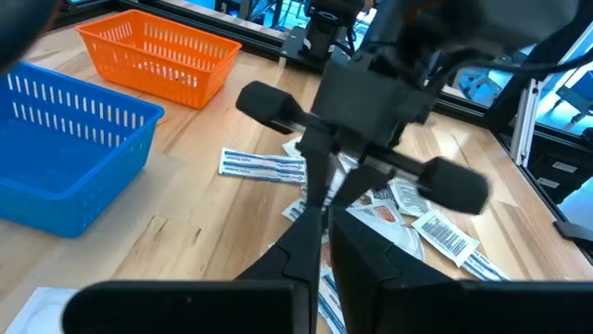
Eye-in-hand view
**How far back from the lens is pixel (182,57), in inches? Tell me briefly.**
The range from the camera to pixel (182,57) is 17.0 inches.

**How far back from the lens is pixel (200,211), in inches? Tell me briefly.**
The range from the camera to pixel (200,211) is 9.9 inches.

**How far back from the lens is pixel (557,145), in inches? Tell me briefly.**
The range from the camera to pixel (557,145) is 22.1 inches.

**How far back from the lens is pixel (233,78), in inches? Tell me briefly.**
The range from the camera to pixel (233,78) is 17.9 inches.

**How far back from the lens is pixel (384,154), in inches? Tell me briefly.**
The range from the camera to pixel (384,154) is 8.4 inches.

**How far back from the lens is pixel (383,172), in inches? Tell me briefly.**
The range from the camera to pixel (383,172) is 8.7 inches.

